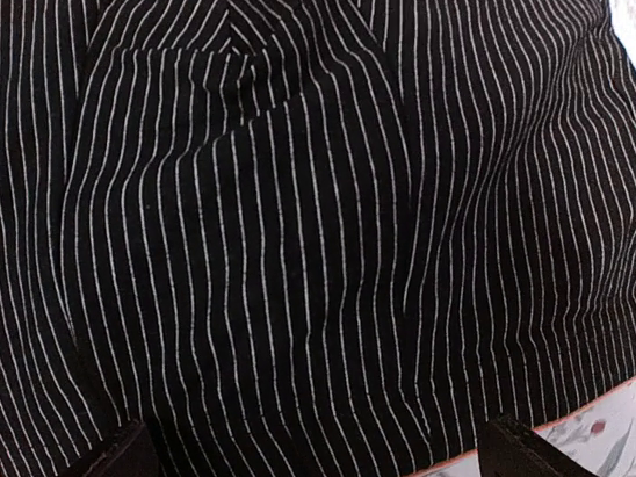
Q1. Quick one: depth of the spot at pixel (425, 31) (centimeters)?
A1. ~12.4 cm

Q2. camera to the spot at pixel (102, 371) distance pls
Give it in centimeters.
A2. ~9.4 cm

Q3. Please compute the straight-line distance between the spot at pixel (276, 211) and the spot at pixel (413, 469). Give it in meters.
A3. ~0.088 m

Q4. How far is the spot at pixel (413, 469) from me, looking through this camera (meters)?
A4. ~0.105 m

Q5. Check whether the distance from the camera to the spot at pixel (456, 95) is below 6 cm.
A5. no

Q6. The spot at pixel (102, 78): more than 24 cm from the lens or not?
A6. no

